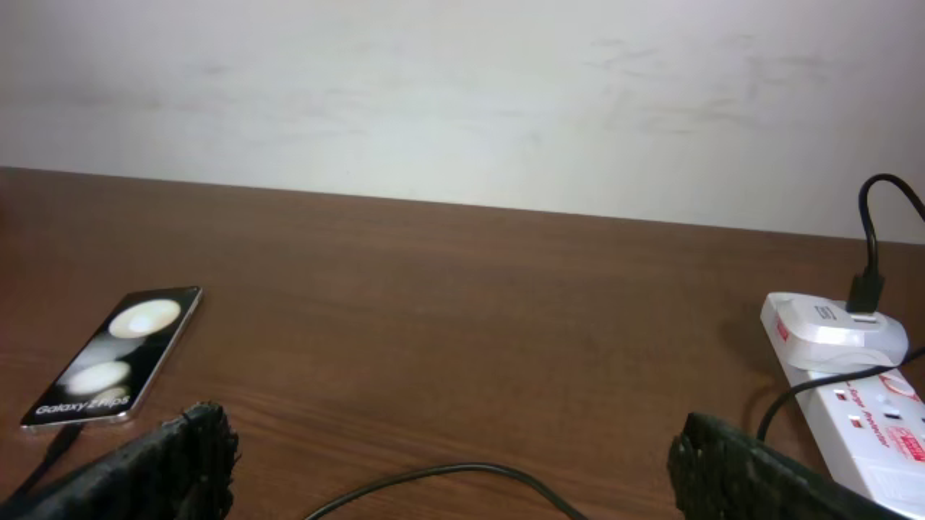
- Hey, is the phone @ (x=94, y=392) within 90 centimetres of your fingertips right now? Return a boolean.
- True
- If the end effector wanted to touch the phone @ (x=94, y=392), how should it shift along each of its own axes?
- Left 26.4 centimetres, down 15.6 centimetres, forward 19.2 centimetres
